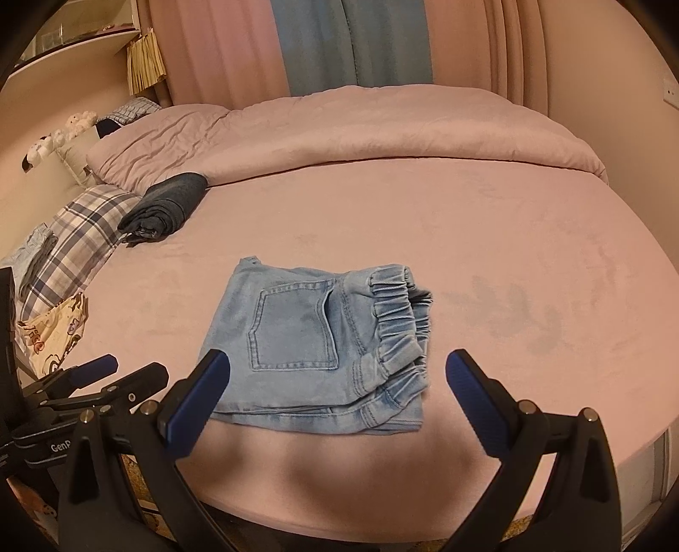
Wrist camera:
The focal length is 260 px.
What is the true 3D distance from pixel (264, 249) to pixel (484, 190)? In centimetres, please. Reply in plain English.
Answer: Somewhere around 42.3cm.
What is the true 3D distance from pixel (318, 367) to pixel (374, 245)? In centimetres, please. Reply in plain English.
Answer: Somewhere around 21.0cm.
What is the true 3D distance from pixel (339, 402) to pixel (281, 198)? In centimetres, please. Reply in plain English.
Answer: Somewhere around 44.7cm.
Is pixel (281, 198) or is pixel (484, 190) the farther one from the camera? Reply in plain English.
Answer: Pixel (281, 198) is the farther one.
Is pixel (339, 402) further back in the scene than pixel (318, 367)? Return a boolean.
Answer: false
